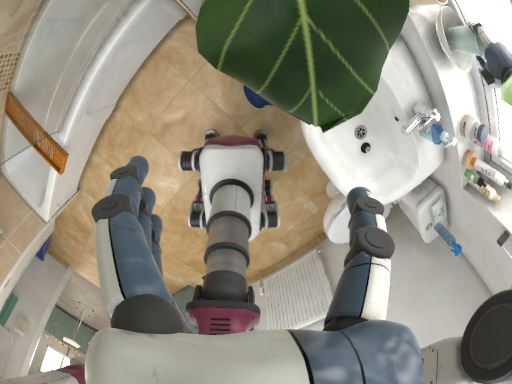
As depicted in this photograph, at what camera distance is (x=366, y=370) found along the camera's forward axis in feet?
0.073

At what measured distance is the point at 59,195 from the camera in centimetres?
106.5

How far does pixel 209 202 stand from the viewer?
3.016ft

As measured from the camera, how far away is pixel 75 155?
0.995 meters

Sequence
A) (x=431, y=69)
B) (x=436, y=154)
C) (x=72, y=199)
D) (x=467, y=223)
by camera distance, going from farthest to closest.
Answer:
(x=72, y=199) → (x=467, y=223) → (x=436, y=154) → (x=431, y=69)

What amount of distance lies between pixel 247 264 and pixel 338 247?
1.219 m

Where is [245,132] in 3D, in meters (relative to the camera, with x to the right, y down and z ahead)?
(-0.068, -0.386, 1.315)

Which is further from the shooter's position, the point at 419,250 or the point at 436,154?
the point at 419,250

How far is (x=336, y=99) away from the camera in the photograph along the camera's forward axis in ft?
0.329

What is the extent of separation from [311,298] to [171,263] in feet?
4.653

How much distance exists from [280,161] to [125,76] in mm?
1019

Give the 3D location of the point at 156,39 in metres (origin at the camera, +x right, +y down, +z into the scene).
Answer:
(-0.559, -0.856, 0.856)

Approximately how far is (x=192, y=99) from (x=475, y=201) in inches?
61.16

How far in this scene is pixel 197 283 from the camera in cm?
214.9

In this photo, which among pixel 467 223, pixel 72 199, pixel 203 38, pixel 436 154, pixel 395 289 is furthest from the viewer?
pixel 72 199

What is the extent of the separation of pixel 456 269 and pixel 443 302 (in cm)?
21.1

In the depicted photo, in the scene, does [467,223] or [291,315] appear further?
[291,315]

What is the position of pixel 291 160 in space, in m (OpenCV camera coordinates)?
(0.249, -0.221, 1.433)

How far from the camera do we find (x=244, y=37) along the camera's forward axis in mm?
74

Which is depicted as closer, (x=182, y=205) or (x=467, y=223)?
(x=467, y=223)

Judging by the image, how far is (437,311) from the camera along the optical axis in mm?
708

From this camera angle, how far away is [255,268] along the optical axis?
202.8cm

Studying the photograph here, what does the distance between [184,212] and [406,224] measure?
67.74 inches
